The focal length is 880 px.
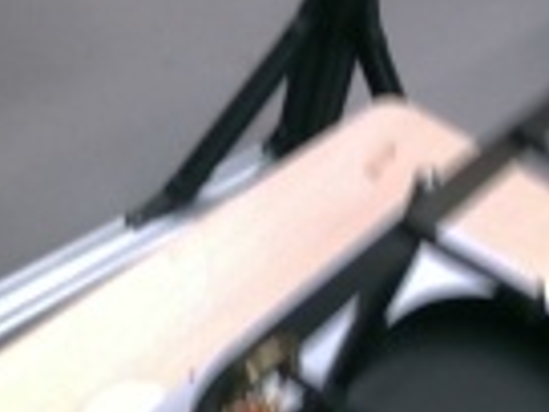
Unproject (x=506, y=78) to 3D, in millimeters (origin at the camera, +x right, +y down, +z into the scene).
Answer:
(506, -275, 1948)

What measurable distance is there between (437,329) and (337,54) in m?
0.976

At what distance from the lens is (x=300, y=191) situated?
22.42 inches

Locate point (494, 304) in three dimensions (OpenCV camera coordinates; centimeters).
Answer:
(11.6, 5.3, 46.4)

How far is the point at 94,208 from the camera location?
1.413 meters

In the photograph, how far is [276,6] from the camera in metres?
1.986

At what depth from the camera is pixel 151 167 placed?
1509mm

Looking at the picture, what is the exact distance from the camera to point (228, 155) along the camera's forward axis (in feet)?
4.677

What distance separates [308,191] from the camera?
1.872 ft

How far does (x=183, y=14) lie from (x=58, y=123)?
1.537 ft

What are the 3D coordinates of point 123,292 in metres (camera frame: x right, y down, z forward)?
(-0.084, 0.048, 0.480)

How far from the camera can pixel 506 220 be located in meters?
0.583

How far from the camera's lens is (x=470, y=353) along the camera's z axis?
0.465 metres

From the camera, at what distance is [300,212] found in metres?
0.554
